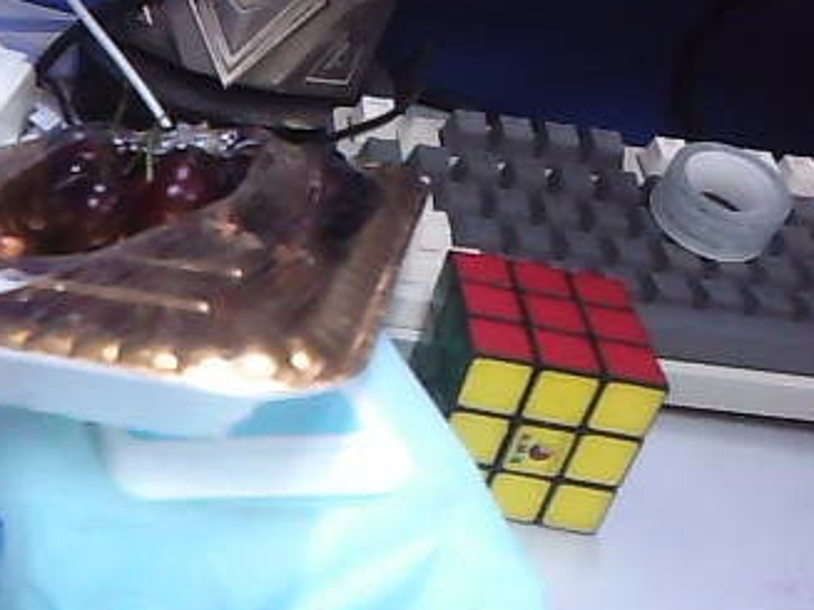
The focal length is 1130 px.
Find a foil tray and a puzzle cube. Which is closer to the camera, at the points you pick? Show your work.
Foil tray: at (237, 305), depth ≈ 21.9 cm
Puzzle cube: at (536, 362), depth ≈ 30.8 cm
Comparison: 21.9 < 30.8
Answer: foil tray
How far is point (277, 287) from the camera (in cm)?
23.6
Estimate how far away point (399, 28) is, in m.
0.567
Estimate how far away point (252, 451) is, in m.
0.258
